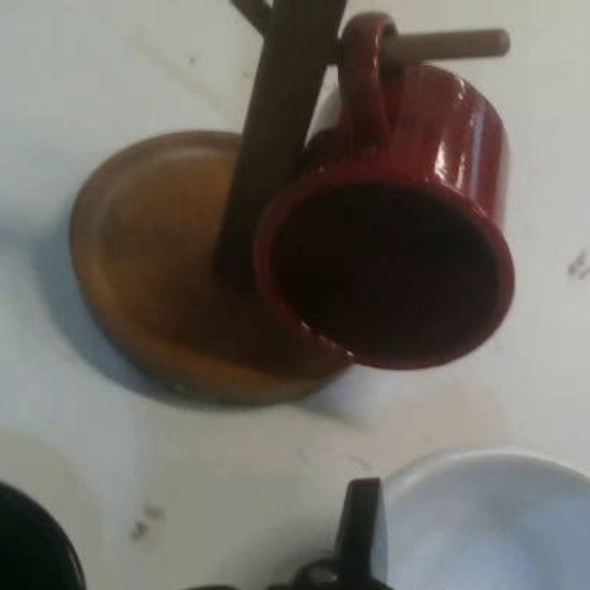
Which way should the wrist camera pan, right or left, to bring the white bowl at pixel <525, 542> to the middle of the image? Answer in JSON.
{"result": "right"}
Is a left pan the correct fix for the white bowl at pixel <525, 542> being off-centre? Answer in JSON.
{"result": "no"}
